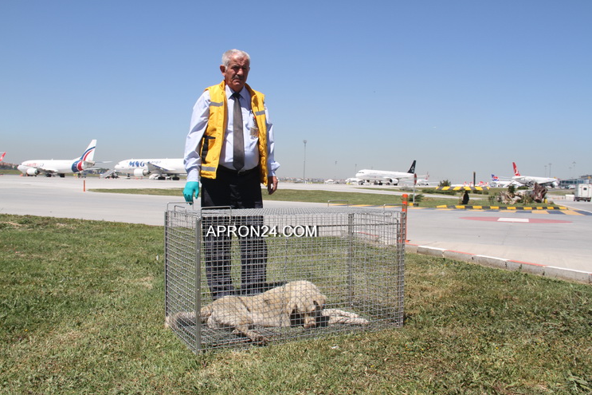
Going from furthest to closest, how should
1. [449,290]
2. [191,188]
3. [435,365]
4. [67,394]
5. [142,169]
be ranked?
[142,169]
[449,290]
[191,188]
[435,365]
[67,394]

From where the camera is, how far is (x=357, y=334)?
3.45 meters

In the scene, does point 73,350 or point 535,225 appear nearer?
point 73,350

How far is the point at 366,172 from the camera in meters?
75.0

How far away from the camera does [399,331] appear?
11.6ft

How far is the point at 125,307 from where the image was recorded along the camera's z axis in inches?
159

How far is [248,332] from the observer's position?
322cm

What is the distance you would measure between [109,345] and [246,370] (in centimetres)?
104

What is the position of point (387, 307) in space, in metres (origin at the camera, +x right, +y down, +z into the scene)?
(0.75, 0.90, 3.77)

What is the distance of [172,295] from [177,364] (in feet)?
2.89

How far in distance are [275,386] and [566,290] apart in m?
3.69

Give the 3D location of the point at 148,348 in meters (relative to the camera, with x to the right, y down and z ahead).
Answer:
(-1.00, 1.02, 3.12)

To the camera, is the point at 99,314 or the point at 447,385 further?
the point at 99,314

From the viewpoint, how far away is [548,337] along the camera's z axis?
3418mm

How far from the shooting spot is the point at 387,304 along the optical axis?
3790mm

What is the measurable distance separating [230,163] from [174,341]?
1.48 m

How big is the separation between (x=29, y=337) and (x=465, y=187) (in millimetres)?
22305

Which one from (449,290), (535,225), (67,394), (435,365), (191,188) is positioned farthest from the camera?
(535,225)

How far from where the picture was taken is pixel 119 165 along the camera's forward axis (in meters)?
73.7

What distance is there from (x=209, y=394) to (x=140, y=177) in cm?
6965

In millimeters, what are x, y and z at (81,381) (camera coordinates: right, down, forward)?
(-1203, 1033, 2588)

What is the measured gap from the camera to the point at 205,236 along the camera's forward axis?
3.24m

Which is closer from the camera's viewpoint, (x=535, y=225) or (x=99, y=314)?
(x=99, y=314)
